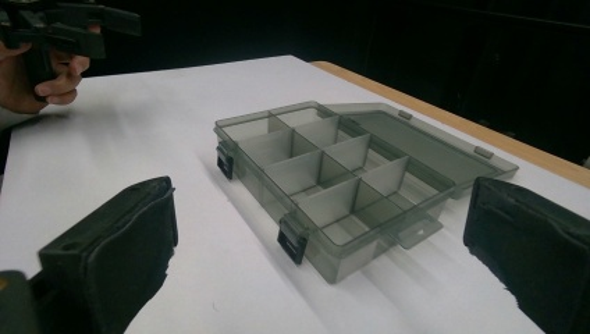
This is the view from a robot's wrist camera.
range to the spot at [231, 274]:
0.210 m
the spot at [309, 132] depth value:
0.325 m
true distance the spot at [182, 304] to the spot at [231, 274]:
0.035 m
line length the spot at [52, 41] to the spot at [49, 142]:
0.123 m
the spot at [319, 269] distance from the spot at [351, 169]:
0.132 m
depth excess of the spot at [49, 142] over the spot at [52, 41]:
0.066 m
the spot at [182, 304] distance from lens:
0.191 m
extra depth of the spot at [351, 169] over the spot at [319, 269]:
0.104 m
